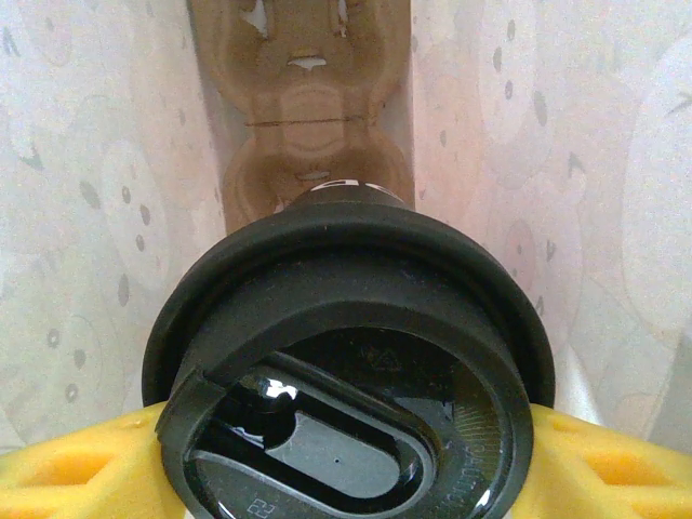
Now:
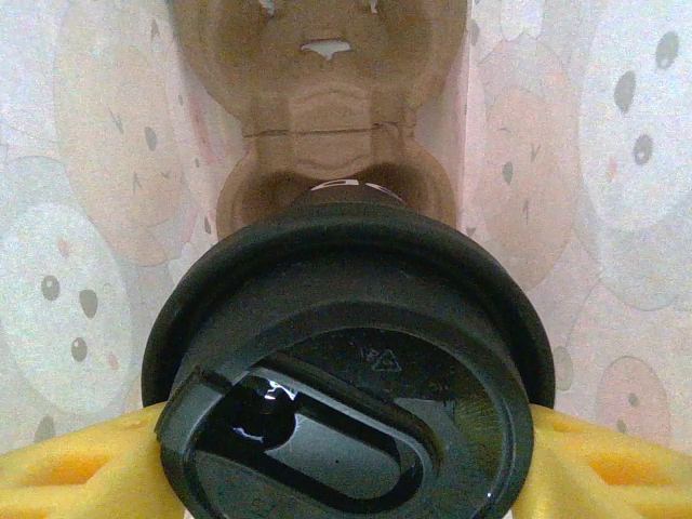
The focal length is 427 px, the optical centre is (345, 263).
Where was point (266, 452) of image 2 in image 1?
moved
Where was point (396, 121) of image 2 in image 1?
[362, 115]
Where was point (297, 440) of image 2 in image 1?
moved
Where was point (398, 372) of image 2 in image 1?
moved
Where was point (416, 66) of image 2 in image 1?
[376, 73]
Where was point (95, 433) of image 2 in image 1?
on the gripper
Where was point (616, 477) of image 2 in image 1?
on the gripper
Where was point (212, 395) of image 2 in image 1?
on the gripper
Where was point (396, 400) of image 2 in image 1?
moved
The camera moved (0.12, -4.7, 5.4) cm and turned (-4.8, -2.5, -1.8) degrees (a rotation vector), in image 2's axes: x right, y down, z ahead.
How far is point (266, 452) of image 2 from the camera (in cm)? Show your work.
Match in image 1: it moved, so can't triangulate
Depth ≈ 7.7 cm
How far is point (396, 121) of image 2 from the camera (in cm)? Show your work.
Match in image 1: (362, 115)
Lens distortion: small
Without the rotation = (362, 115) rotated by (4.8, 2.5, 1.8) degrees = (387, 74)
Shift in y = 74 - 121 = -47 px
Pixels from centre = 74 - 263 = -189 px
Depth = (focal length × move down - pixels from centre × move ahead) / shift = (427 × (-4.7) - (-189) × 5.4) / (-47) = (-2006.9 - (-1020.6)) / (-47) = -986.3 / (-47) = 21.0 cm
